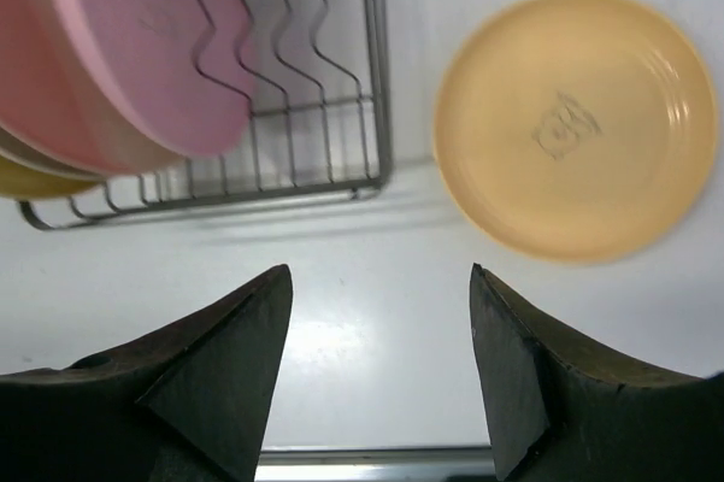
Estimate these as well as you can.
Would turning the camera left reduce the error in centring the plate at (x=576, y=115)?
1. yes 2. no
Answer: 2
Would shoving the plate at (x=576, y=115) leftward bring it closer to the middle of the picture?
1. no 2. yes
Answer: 2
